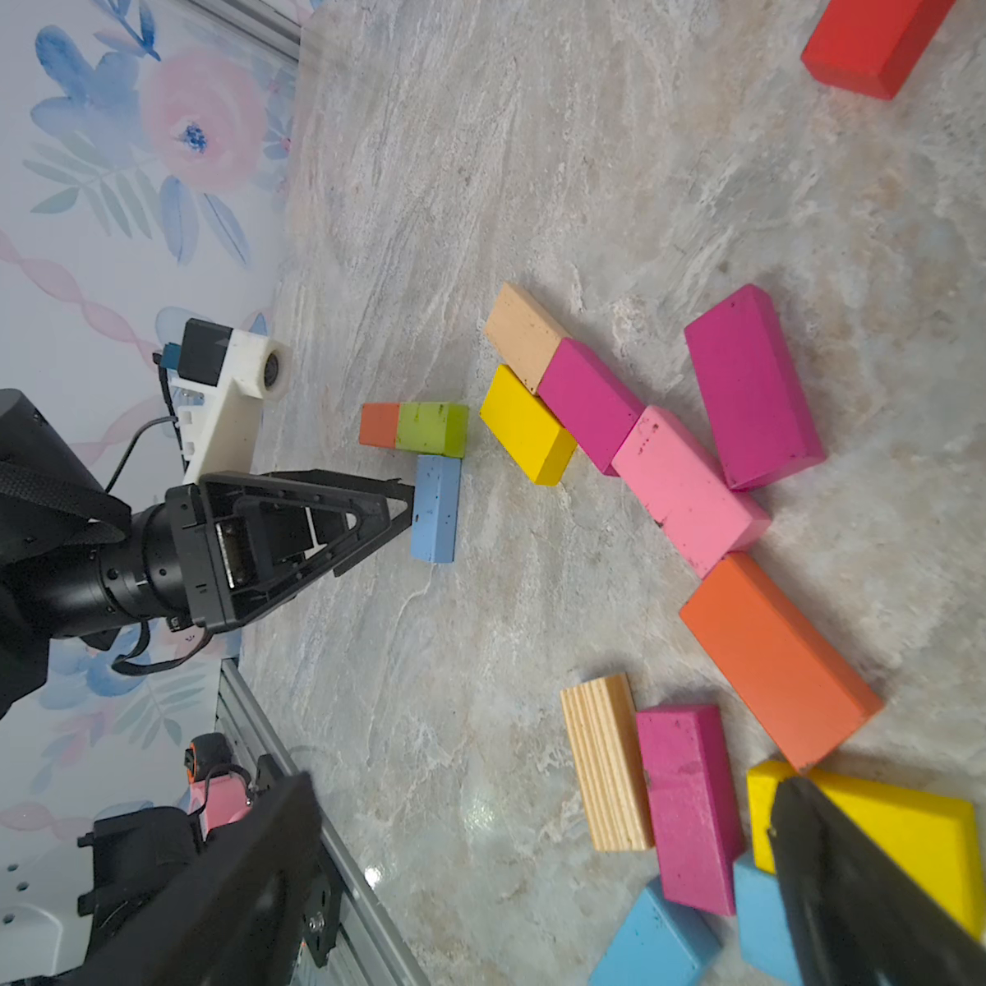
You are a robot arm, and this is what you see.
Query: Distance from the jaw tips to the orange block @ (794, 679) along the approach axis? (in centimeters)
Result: Roughly 6.6 cm.
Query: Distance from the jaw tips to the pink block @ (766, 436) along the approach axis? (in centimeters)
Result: Roughly 10.9 cm.
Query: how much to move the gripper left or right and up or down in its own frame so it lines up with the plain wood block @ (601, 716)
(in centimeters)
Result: 1.8 cm to the right, then 9.1 cm down.
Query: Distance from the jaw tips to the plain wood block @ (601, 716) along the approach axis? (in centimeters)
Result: Roughly 10.3 cm.
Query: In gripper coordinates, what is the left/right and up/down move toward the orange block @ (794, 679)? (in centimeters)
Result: 7.3 cm to the right, then 3.6 cm down.
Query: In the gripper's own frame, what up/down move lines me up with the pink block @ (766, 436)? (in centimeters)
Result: 2.2 cm up.
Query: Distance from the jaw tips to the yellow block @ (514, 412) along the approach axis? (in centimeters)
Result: Roughly 20.7 cm.
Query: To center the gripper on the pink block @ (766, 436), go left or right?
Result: Right.
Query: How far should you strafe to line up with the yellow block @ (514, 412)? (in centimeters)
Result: 2.2 cm to the left.
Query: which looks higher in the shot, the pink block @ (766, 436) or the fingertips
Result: The pink block @ (766, 436).
